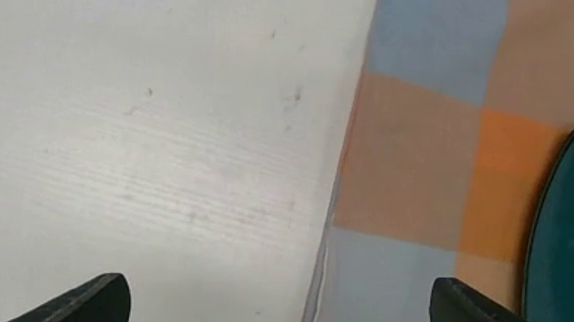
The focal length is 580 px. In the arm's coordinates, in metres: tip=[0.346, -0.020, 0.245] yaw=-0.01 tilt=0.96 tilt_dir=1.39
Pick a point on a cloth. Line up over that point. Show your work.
Cloth: at (516, 37)
Where the gripper would land: (212, 268)
Gap right in the picture: about 0.215 m
Gap up in the picture: about 0.165 m
Picture right, in the arm's axes = (cos(yaw), sin(yaw)) = (cos(-0.01), sin(-0.01)) = (1.000, -0.010)
Picture up, in the arm's axes = (-sin(yaw), cos(yaw)) = (0.010, 1.000)
Move = gap right * picture right + gap up * picture up = 0.215 * (1.000, -0.010) + 0.165 * (0.010, 1.000) = (0.217, 0.163) m
Target = tip + move = (0.346, -0.020) + (0.217, 0.163) = (0.563, 0.143) m
Length of the move = sqrt(0.217^2 + 0.163^2) = 0.271 m
Lined up before the move (within 0.02 m)? 0.271 >= 0.02, so no
